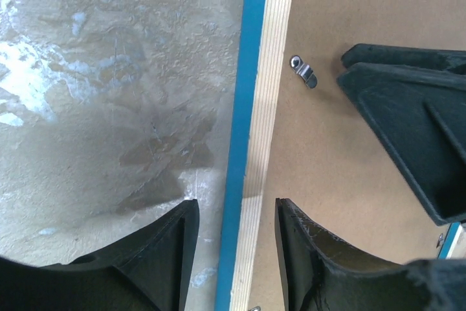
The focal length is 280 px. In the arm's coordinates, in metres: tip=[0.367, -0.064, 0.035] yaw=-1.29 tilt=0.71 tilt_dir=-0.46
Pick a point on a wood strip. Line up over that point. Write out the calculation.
Wood strip: at (262, 118)
Going straight down, the gripper lands at: (219, 188)
Offset right in the image ≈ 0.026 m
Offset up in the image ≈ 0.042 m
Image right, in the arm's axes = (cos(yaw), sin(yaw)) = (cos(-1.29), sin(-1.29)) = (0.277, -0.961)
Image up, in the arm's axes = (-sin(yaw), cos(yaw)) = (0.961, 0.277)
Move = offset right · image right + offset up · image up = 0.026 · (0.277, -0.961) + 0.042 · (0.961, 0.277) = (0.048, -0.013) m
New position = tip + move = (0.367, -0.064) + (0.048, -0.013) = (0.415, -0.077) m
Distance to move = √(0.048² + (-0.013)²) = 0.050 m
Lined up before the move (within 0.02 m)? 0.050 ≥ 0.02, so no
